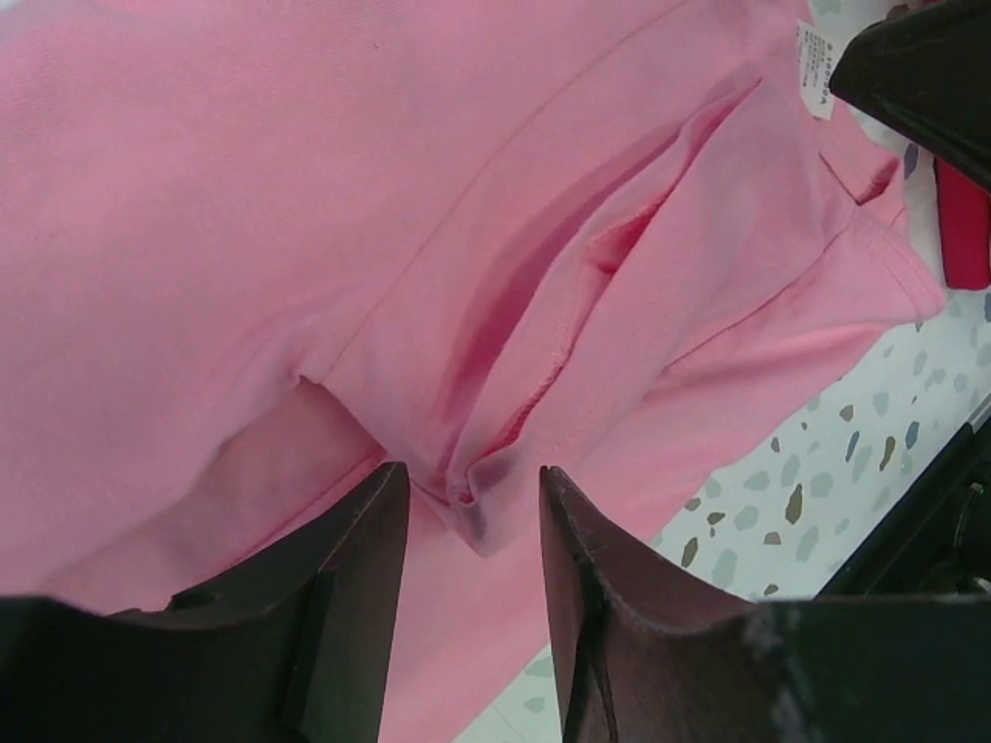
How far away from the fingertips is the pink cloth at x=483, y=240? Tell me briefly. The straight-line distance between the gripper tips and the pink cloth at x=483, y=240 is 70 millimeters.
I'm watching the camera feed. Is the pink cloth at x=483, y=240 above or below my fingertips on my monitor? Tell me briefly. The pink cloth at x=483, y=240 appears above the fingertips in the image.
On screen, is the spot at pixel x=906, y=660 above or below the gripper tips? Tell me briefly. The spot at pixel x=906, y=660 appears below the gripper tips in the picture.
